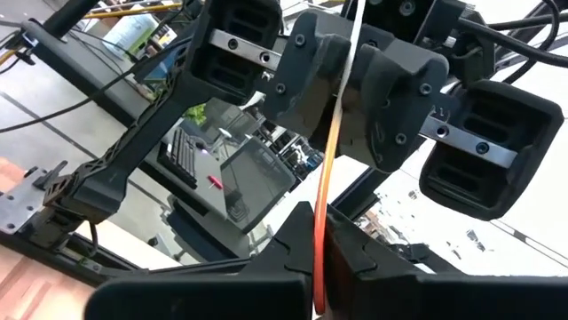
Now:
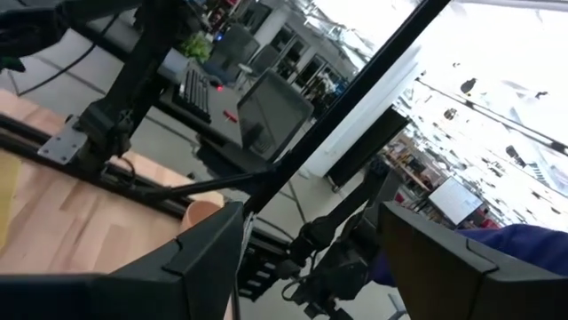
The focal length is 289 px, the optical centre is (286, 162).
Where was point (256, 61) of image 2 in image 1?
[235, 127]
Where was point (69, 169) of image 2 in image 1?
[15, 241]
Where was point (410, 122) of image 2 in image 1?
[379, 200]
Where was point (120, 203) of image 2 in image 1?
[75, 290]
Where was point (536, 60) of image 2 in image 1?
hidden
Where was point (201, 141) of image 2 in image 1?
[175, 205]
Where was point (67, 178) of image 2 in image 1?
[7, 253]
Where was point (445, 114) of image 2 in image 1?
[410, 194]
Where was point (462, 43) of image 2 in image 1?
hidden
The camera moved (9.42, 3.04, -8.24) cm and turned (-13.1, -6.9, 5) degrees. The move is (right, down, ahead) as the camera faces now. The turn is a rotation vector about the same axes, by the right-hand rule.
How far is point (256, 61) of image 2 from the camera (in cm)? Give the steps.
Same point in image 1: (235, 127)
Lens distortion: small
Without the rotation = (235, 127) rotated by (13.1, 6.9, -5) degrees = (263, 61)
Parallax in x = 263 - 256 = 7 px, too small to triangulate
Depth: about 395.5 cm
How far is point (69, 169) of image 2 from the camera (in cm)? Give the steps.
Same point in image 1: (15, 241)
Lens distortion: small
Without the rotation = (15, 241) rotated by (13.1, 6.9, -5) degrees = (87, 188)
Parallax in y = 188 - 169 = 19 px
Pixels from centre = 188 - 162 = 26 px
Depth = (focal length * move down - pixels from centre * move ahead) / parallax = (289 * 3.04 - 26 * (-8.24)) / 19 = (878.56 - (-214.24)) / 19 = 1092.8 / 19 = 57.5 cm
